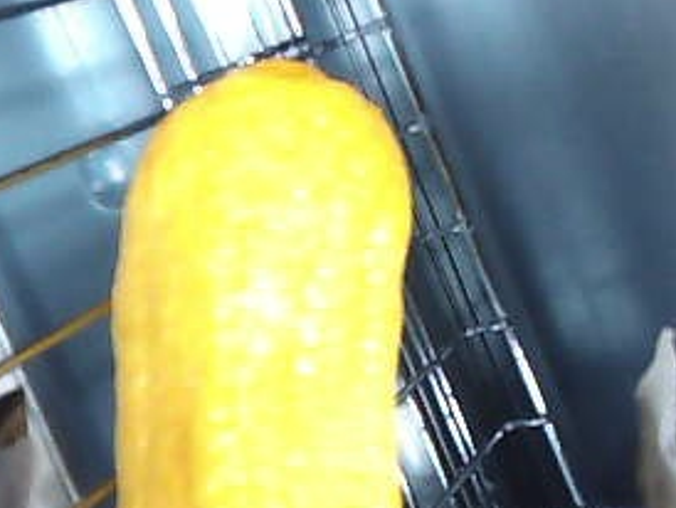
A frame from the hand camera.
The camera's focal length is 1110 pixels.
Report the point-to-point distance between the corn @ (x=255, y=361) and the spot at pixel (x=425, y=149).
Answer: 16.9 cm
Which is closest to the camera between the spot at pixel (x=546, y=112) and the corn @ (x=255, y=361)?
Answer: the corn @ (x=255, y=361)
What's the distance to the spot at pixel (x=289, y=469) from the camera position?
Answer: 14.5 cm
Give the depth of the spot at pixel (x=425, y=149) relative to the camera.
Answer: 30.6 cm
